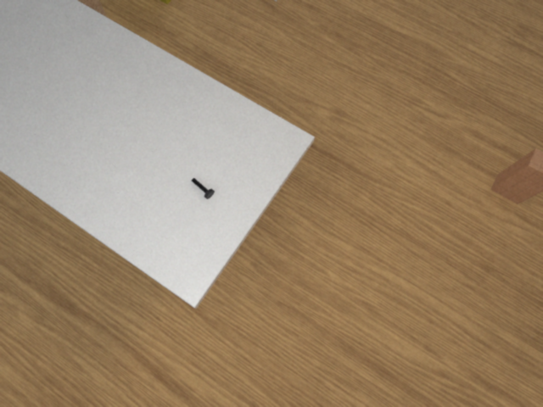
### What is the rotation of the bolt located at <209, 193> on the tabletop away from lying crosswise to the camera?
42 deg.

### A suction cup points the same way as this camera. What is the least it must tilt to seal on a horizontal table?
20 deg.

